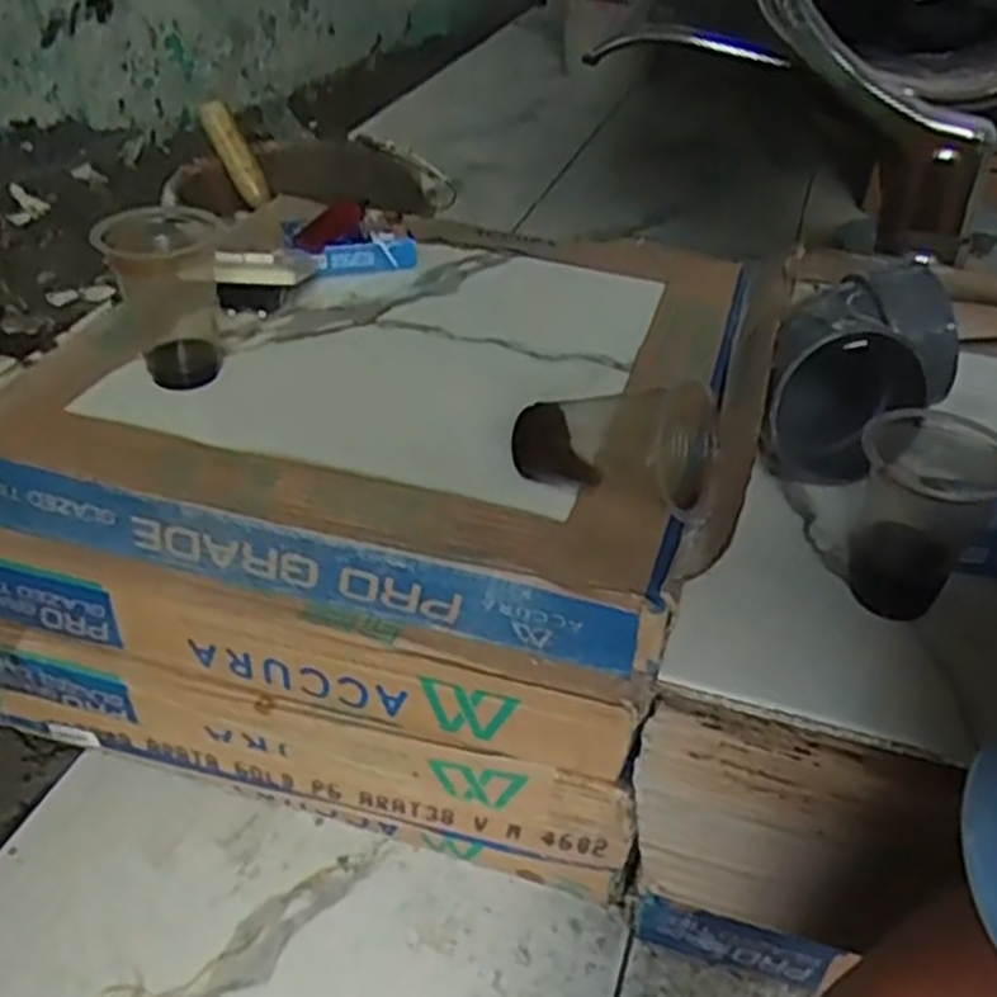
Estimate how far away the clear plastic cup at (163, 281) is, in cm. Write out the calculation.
Endpoints: (164, 205), (164, 388)
Physical size ≈ 11.1 cm
Size in pixels = 388 − 205 = 183 px
Focal length ≈ 960 px
Distance = focal length × physical size / size in pixels = 960 × 11.1 / 183 = 58.2 cm
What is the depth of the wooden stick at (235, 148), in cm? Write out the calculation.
Endpoints: (206, 102), (263, 205)
Physical size ≈ 13.5 cm
Size in pixels = √((263 − 206)² + (205 − 102)²) = 118 px
Distance = focal length × physical size / size in pixels = 960 × 13.5 / 118 = 109.8 cm
